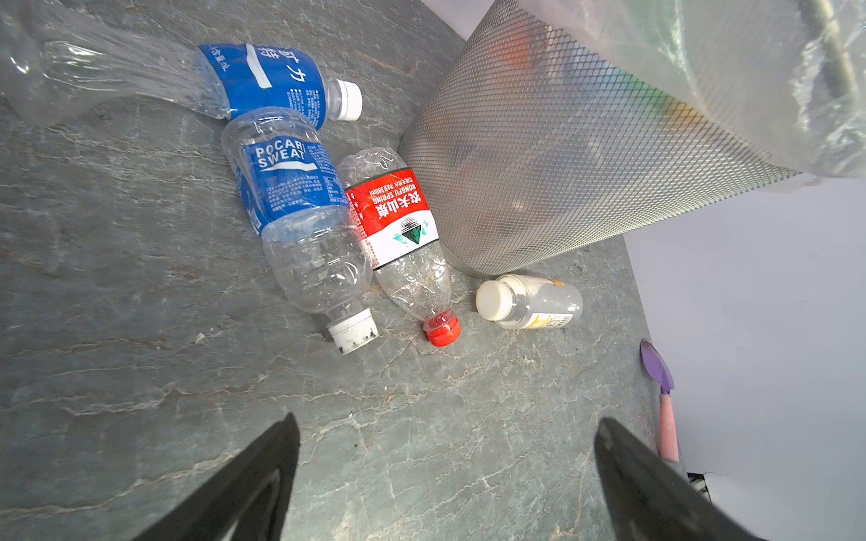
Input: What's the distance from the claw tips to the blue-label bottle at 299,211? (Unit: inches)
Output: The gap from the gripper tips to the blue-label bottle at 299,211 is around 6.3 in.
Input: In image terms, is the white-capped bottle at 529,301 left of the end effector?
Output: nope
